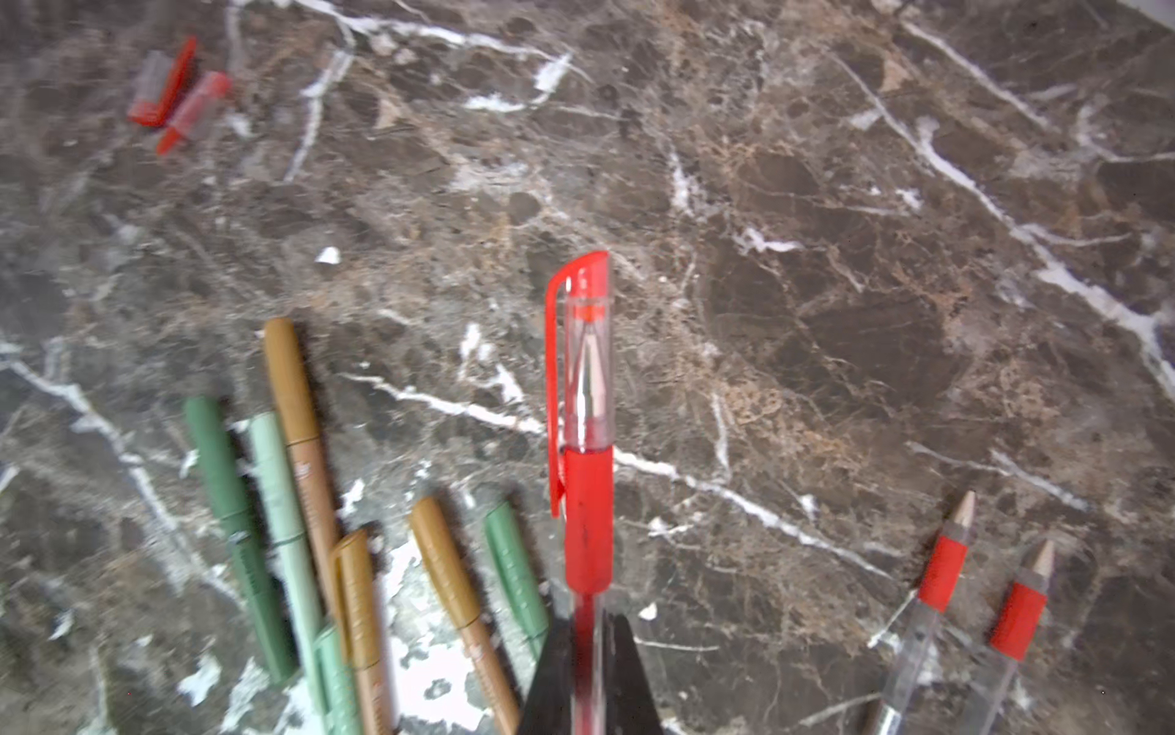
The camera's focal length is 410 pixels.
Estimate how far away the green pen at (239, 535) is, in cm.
18.9
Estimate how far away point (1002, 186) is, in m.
0.20
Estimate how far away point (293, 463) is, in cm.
20.3
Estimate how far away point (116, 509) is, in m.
0.21
